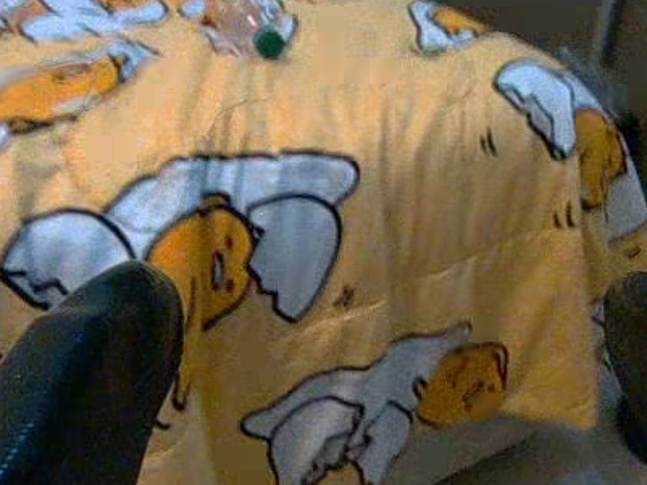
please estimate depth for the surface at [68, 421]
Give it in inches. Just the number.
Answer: 2.6
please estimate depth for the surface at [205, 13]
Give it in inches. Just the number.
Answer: 31.1
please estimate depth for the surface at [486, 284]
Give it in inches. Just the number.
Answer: 27.5
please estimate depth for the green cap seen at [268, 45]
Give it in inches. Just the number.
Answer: 25.7
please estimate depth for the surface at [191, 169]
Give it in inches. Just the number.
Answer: 20.7
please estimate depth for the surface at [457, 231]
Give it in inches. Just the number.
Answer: 25.6
